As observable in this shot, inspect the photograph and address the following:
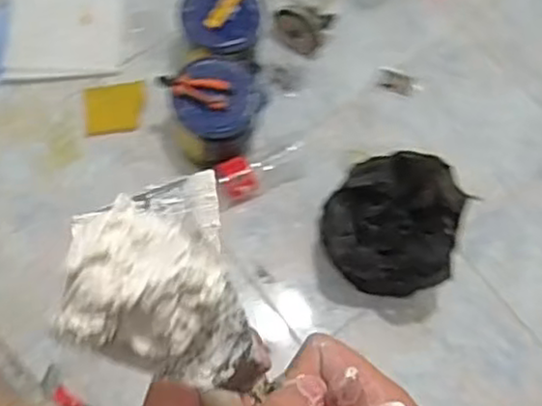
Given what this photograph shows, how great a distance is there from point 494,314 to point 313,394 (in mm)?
1258

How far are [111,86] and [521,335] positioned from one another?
1.024m

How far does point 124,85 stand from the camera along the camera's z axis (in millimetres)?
1588

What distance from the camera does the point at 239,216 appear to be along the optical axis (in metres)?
1.520

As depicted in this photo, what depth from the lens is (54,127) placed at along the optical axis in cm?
158.8

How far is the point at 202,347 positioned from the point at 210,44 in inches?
48.14

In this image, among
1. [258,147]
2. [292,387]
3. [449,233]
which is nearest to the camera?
[292,387]

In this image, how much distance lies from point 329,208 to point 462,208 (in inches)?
9.99

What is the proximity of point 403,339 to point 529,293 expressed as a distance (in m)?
0.280

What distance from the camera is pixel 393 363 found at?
1502 millimetres

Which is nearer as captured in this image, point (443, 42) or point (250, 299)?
point (250, 299)

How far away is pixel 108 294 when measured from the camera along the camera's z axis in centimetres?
27.5

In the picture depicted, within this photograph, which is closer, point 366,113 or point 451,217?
point 451,217

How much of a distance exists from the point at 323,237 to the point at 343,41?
1.561 feet

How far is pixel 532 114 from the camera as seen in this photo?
1.712 m

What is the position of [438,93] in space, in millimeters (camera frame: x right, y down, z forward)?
(389, -257, 1695)

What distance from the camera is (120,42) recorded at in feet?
5.469

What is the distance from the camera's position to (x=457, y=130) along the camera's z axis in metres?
1.670

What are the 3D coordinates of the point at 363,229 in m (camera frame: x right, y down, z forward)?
(0.179, 0.051, 1.405)

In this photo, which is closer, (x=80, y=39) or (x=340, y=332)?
(x=340, y=332)

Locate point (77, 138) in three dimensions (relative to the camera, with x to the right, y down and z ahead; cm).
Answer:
(-43.0, -14.4, 158.5)

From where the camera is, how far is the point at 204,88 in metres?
1.439

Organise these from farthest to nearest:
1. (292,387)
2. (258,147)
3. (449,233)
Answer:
(258,147) > (449,233) > (292,387)
